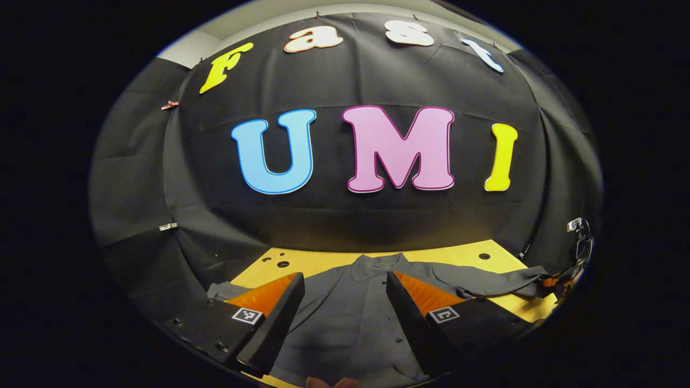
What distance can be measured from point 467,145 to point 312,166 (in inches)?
21.73

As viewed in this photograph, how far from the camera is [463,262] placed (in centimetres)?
53.9

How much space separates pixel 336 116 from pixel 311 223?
44.7cm

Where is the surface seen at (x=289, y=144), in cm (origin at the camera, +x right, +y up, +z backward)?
(-18.1, 20.3, -53.0)

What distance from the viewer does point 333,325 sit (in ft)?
1.056

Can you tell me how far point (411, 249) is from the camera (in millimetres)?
657

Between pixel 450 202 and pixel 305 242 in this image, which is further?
pixel 305 242

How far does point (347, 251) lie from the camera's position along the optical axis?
69.9 cm

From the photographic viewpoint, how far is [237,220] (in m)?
0.674

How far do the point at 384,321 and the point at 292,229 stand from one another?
52.0cm

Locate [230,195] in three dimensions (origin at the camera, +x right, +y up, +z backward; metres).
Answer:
(-0.477, 0.014, -0.616)

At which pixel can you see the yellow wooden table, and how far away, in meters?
(323,262), 0.657 meters

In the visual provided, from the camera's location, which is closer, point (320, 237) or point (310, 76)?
point (310, 76)

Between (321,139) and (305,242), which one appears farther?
(305,242)

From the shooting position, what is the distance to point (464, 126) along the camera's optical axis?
0.444m

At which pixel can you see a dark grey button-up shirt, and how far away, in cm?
(350, 313), 37.0 cm

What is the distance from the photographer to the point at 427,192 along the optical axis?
54.6cm

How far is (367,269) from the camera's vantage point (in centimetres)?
56.3

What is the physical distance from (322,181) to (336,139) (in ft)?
0.541
